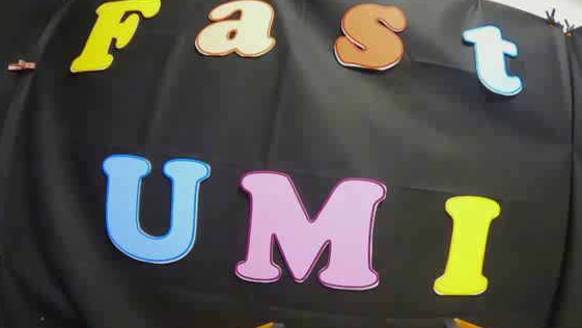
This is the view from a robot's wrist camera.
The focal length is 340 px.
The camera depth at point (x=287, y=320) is 780 millimeters.
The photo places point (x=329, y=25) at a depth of 904 millimeters.
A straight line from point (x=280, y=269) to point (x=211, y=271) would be 185 millimeters long.
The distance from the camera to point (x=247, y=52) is 920 millimeters.
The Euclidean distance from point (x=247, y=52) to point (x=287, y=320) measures 828 millimeters.
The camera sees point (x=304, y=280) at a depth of 794 millimeters.
